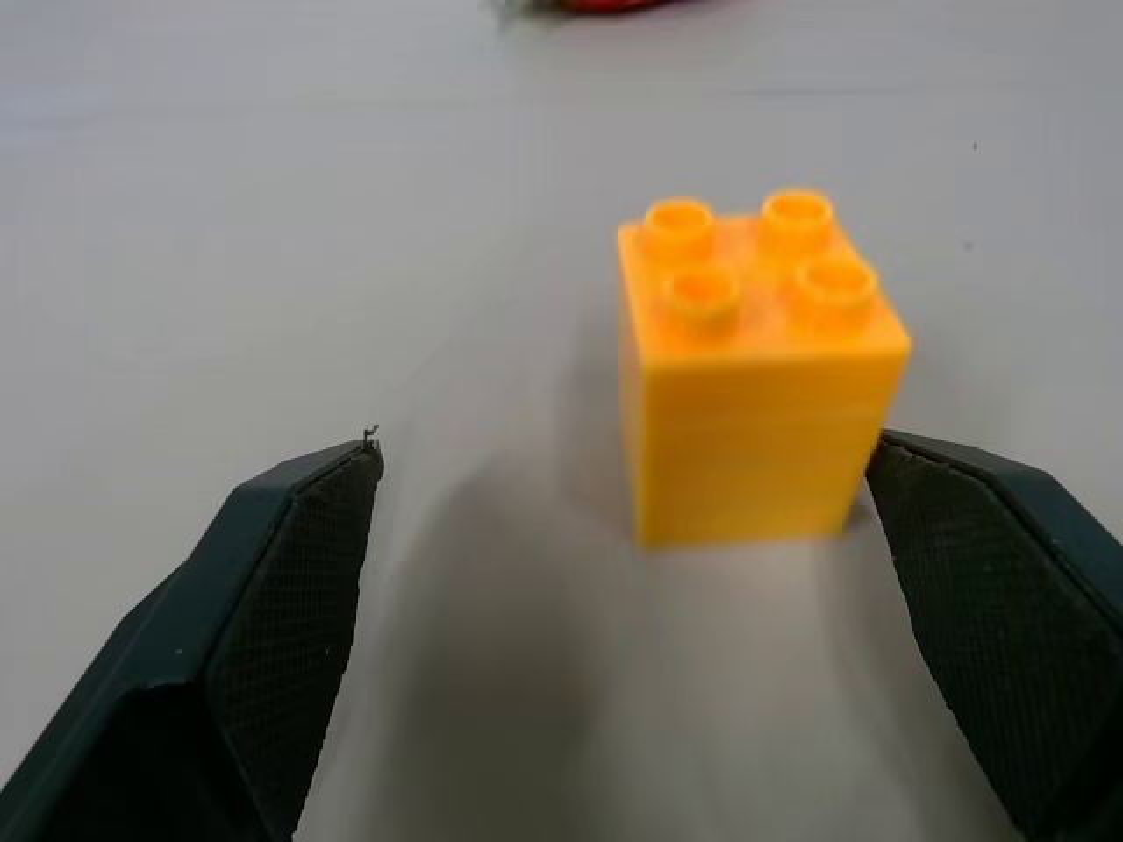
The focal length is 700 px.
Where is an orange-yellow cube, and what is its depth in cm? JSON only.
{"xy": [765, 342], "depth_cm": 8.3}
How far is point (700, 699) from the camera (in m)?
0.089
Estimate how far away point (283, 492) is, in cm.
7.2
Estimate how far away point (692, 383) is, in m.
0.084
